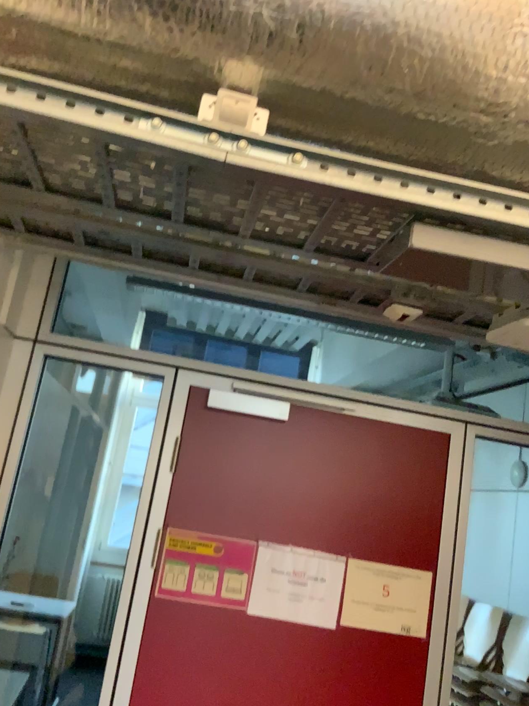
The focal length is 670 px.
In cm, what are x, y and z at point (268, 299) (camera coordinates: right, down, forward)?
(1, -15, 190)

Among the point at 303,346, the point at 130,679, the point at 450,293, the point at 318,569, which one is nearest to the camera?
the point at 450,293

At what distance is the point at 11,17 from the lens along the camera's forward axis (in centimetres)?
117

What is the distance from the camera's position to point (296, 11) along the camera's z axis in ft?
3.72

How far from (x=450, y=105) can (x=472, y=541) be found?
433 centimetres

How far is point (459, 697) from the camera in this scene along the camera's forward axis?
4079mm

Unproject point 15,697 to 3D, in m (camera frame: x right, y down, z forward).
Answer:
(-1.10, 1.51, 2.94)

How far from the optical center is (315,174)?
1185 millimetres

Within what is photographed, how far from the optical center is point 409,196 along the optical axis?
119 centimetres

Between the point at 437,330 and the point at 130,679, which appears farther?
the point at 130,679

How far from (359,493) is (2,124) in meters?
1.63

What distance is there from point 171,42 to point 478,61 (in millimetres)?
542

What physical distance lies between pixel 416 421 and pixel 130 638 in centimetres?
118

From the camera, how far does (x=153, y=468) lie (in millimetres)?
2213

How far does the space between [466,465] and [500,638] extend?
264 cm

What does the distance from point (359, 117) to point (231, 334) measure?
7.30ft

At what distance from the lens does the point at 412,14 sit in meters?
1.15

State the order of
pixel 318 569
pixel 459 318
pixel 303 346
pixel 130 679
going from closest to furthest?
pixel 459 318
pixel 130 679
pixel 318 569
pixel 303 346

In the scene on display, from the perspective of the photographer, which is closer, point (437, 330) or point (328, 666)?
point (437, 330)

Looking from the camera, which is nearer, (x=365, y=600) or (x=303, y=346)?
(x=365, y=600)

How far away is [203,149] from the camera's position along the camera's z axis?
3.79 feet

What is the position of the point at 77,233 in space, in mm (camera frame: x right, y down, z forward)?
(-479, -305, 1713)

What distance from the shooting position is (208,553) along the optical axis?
218 cm
